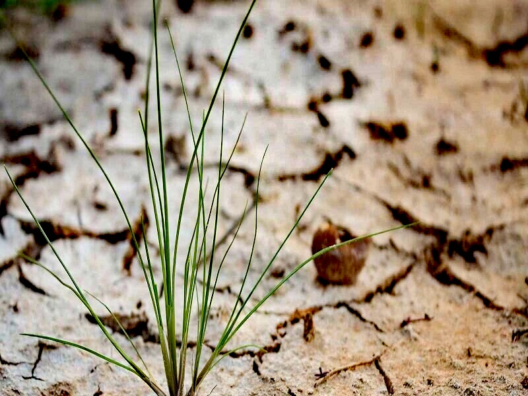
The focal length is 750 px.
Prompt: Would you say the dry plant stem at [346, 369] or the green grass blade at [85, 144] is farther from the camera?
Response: The dry plant stem.

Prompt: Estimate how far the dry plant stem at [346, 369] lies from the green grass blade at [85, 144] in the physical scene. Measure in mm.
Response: 138 millimeters.

